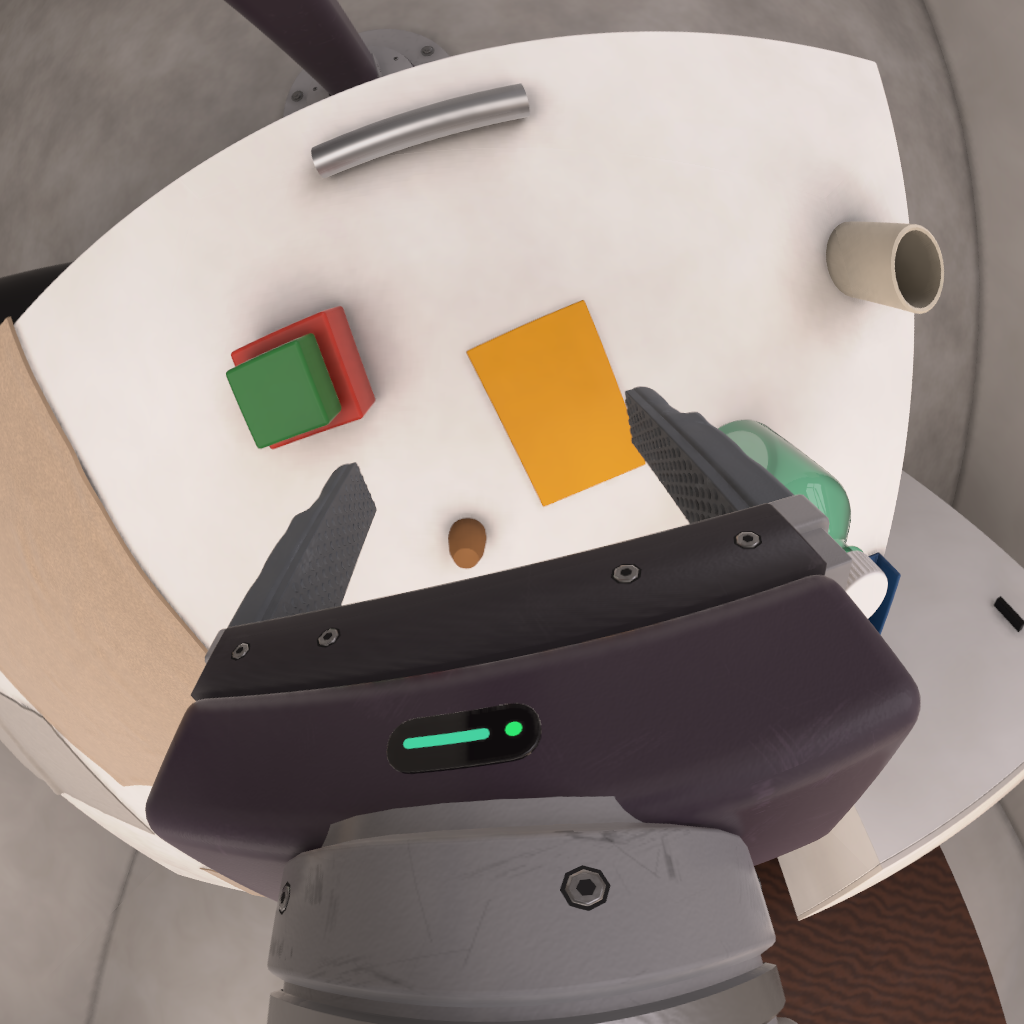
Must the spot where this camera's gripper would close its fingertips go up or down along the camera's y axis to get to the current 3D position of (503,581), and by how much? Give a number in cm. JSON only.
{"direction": "down", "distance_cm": 3.6}

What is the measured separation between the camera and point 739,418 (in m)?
0.247

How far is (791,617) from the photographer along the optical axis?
5.1 cm

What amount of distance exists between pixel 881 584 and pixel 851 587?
0.064 ft

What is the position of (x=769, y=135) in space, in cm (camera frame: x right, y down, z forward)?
(13.8, -20.1, 16.2)

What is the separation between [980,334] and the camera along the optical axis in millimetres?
861

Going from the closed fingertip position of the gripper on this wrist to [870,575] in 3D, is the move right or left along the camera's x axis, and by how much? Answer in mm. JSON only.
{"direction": "right", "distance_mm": 148}

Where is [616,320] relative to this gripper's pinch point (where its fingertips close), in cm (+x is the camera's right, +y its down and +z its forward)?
(6.0, -7.3, 3.4)

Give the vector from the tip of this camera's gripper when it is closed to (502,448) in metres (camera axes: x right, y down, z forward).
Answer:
(0.002, -0.010, 0.068)

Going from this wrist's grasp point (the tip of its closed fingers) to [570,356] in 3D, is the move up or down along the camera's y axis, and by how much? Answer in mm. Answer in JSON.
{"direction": "up", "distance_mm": 55}

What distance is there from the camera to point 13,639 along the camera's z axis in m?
0.330

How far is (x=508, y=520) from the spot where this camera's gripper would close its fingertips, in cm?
9.6

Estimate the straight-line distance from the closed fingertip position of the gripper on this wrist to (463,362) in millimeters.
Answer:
69

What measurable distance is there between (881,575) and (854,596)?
0.015 m

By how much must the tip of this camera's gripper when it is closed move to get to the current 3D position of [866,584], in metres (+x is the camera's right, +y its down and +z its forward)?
(0.148, 0.053, -0.038)

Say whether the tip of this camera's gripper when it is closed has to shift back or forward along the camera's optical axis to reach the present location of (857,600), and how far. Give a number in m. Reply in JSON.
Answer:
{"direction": "back", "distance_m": 0.034}

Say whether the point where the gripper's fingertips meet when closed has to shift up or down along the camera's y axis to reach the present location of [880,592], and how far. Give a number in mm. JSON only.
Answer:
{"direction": "down", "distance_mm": 58}

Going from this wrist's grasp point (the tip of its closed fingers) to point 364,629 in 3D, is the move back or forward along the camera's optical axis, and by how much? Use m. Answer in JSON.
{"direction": "back", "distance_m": 0.111}

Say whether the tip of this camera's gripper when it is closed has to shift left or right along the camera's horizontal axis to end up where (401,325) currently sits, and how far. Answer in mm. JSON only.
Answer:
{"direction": "left", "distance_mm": 48}

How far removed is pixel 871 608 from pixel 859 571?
2.4 centimetres
